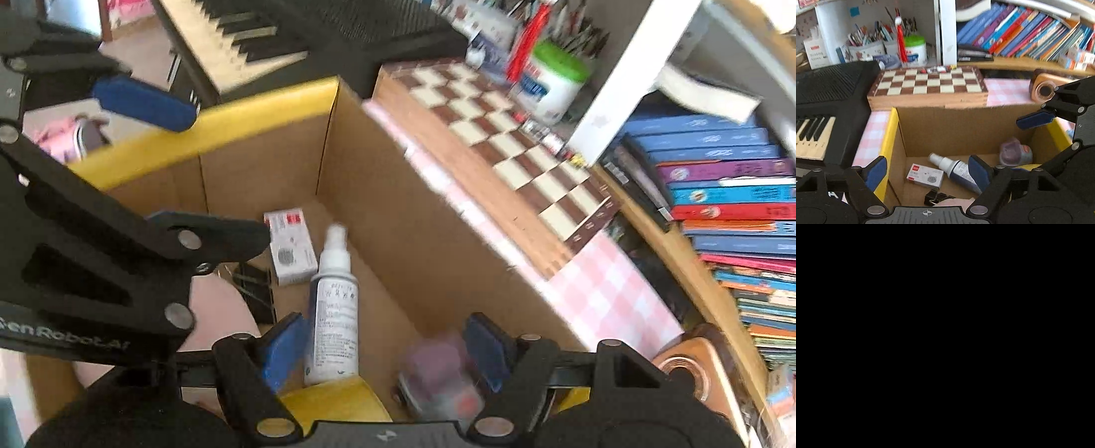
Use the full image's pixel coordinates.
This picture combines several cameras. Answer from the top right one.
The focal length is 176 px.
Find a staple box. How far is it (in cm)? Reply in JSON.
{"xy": [925, 176], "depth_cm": 26.6}
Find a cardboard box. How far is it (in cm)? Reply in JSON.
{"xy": [951, 123], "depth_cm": 25.6}
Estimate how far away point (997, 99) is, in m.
0.431
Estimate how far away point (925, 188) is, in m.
0.266
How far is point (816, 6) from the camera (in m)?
0.404
